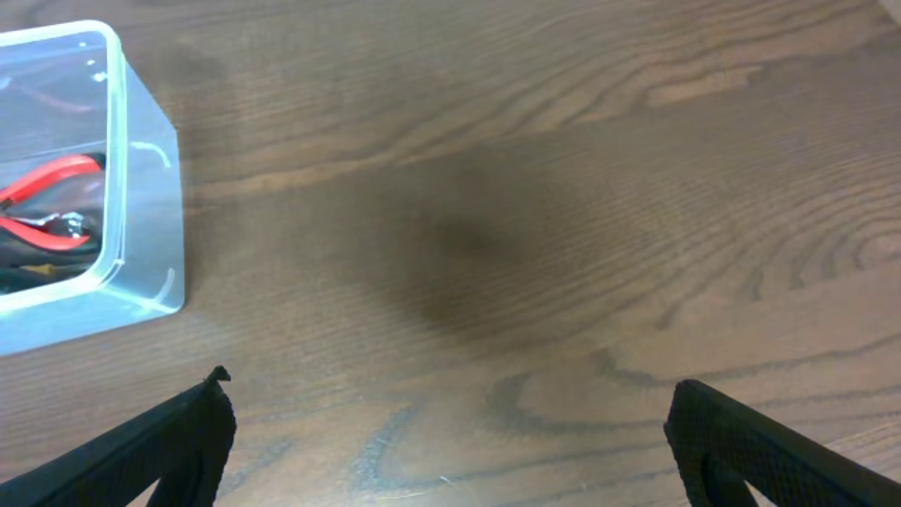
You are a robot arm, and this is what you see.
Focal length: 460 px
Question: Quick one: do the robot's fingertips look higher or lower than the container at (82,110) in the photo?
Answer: lower

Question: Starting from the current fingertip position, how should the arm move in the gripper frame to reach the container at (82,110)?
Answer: 27cm left, 3cm up and 27cm forward

